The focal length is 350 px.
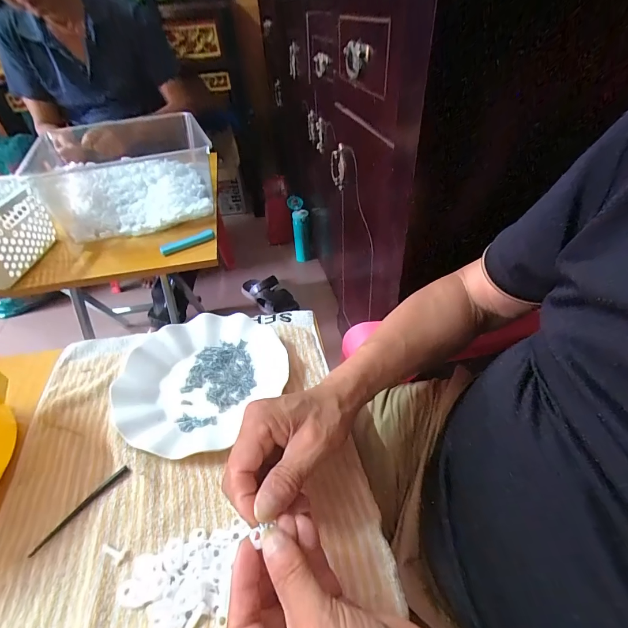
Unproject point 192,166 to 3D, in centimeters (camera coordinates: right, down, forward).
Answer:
(-29.1, -35.2, 83.4)

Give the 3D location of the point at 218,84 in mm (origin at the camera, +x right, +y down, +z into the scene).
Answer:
(-390, -933, 1424)

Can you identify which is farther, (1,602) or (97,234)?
(97,234)

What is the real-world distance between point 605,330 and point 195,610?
0.334 metres

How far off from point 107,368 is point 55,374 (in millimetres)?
59

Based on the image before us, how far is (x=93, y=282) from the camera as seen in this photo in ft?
1.942

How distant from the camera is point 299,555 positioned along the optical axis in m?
0.207

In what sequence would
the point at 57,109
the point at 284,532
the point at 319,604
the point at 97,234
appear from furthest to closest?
the point at 57,109, the point at 97,234, the point at 284,532, the point at 319,604

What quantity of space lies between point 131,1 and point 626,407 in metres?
1.635

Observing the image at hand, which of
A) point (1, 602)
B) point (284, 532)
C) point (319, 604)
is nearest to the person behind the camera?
point (319, 604)

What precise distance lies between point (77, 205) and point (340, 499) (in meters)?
0.738

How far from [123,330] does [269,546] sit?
3.832 feet

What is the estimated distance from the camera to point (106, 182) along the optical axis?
73.9 centimetres

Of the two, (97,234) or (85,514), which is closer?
(85,514)

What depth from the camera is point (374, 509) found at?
0.291m

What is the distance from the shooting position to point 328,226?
4.838 ft

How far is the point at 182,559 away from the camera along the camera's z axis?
268mm

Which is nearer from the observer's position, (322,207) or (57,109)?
(57,109)

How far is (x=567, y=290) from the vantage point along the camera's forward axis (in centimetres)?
25.1

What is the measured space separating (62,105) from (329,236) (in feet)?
3.253

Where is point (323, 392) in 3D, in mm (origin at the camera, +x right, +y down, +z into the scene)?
(8, 66, 291)

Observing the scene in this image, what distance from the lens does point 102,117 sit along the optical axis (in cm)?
117.1

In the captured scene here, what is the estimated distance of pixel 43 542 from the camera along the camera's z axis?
0.286 metres
